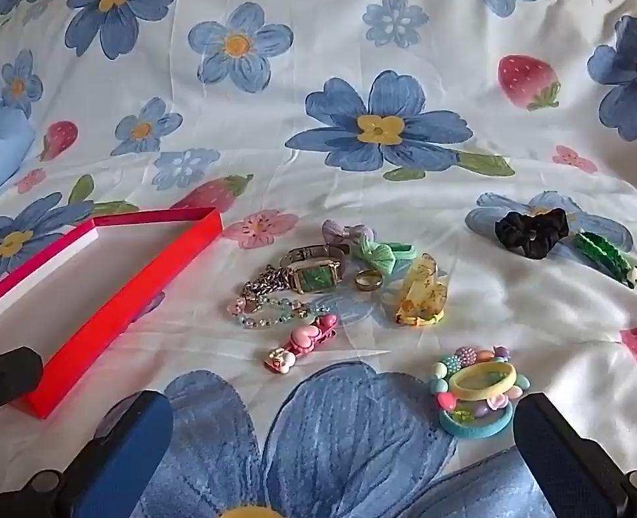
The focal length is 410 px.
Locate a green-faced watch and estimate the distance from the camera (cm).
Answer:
(316, 276), 33.3 cm

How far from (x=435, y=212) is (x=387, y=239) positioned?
67mm

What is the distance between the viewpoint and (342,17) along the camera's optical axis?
61.4 centimetres

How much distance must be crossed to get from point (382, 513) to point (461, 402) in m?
0.077

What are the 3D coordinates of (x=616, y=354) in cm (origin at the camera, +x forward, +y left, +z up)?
(20.4, -18.9, -6.0)

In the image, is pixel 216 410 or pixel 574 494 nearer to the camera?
pixel 574 494

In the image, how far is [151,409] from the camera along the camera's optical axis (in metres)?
0.095

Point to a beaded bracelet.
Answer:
(273,312)

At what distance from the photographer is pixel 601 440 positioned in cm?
16.4

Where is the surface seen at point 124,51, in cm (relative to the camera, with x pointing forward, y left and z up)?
(63.9, 37.2, 39.5)

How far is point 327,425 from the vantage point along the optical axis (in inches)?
7.79

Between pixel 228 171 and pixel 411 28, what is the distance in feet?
1.297

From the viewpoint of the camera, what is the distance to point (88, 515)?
59 mm

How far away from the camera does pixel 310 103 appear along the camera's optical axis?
0.655m

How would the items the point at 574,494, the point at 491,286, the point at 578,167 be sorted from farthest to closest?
the point at 578,167, the point at 491,286, the point at 574,494

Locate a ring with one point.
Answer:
(369, 279)

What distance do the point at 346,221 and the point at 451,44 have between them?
432mm

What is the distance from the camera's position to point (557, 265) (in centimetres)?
30.2

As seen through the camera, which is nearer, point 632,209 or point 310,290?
point 310,290

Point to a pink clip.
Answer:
(303, 346)

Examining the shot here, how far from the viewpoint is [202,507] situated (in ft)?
0.525
